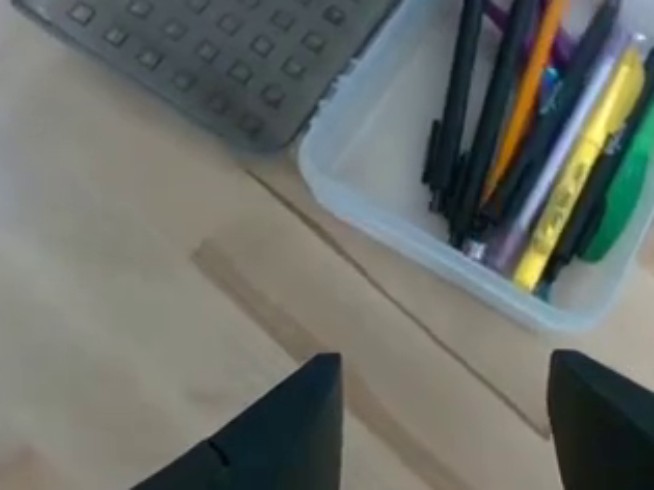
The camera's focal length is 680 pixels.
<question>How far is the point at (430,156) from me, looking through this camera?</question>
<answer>29.0 centimeters.</answer>
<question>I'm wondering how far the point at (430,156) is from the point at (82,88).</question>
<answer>~15.7 centimeters</answer>
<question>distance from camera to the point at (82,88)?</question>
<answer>31.3 centimeters or so.</answer>
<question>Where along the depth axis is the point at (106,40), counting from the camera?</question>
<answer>The camera is 31.3 centimeters from the point at (106,40).</answer>
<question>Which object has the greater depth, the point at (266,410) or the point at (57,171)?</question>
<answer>Farther: the point at (57,171)</answer>
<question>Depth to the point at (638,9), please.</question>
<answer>32.4 centimeters from the camera.</answer>
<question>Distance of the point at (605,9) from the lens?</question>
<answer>Looks like 31.4 centimeters.</answer>
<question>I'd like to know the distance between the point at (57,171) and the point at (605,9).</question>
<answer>roughly 25.9 centimeters</answer>
